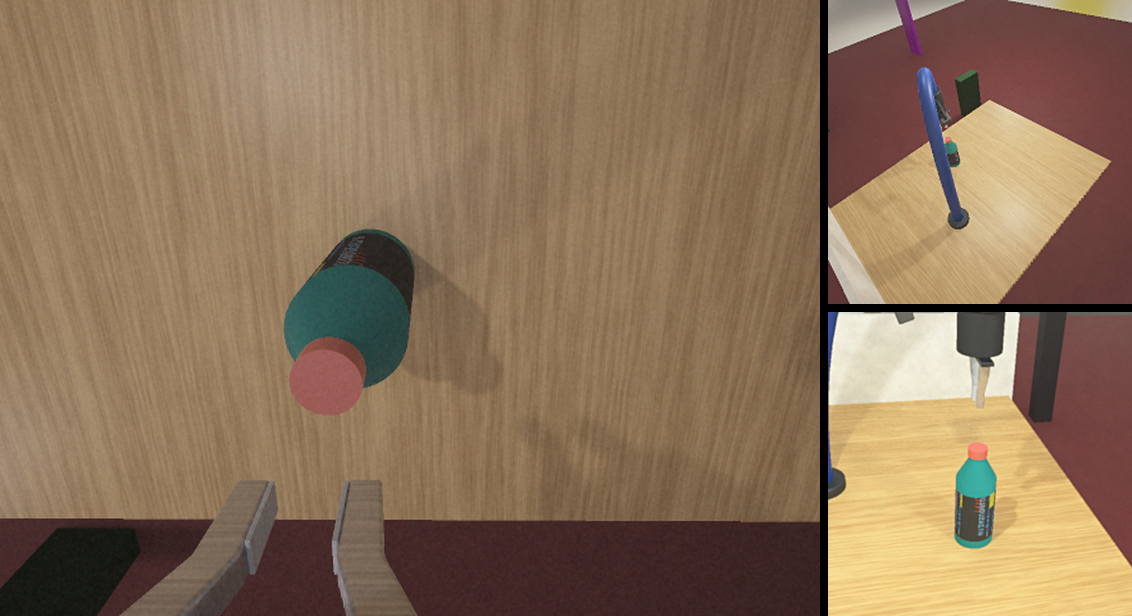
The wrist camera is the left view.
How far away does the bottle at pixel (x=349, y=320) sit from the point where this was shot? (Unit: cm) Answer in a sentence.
The depth is 21.8 centimeters.

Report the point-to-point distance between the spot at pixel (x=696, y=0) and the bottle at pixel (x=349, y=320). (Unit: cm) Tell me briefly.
About 28.8 centimeters, straight-line.

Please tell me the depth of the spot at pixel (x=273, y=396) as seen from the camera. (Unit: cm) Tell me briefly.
Somewhere near 39.8 centimeters.

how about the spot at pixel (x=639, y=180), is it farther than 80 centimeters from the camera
No.

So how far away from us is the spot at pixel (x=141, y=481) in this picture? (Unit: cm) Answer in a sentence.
That's 43.1 centimeters.

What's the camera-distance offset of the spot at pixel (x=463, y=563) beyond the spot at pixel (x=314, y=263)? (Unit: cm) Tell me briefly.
Looks like 114.2 centimeters.

